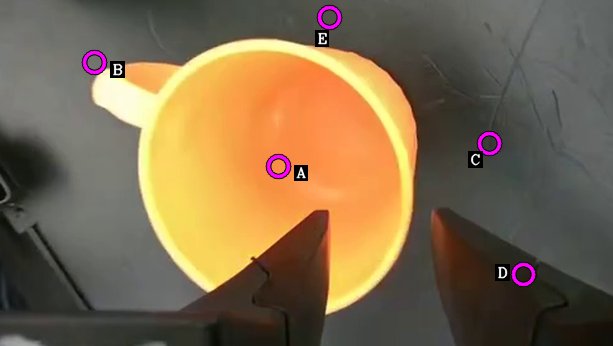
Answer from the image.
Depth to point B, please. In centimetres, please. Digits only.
23

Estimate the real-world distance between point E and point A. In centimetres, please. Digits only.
7

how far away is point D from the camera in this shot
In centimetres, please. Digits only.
7

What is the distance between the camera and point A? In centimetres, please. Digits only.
19

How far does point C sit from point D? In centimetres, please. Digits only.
13

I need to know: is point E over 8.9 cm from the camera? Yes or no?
Yes.

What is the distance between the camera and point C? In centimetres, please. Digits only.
18

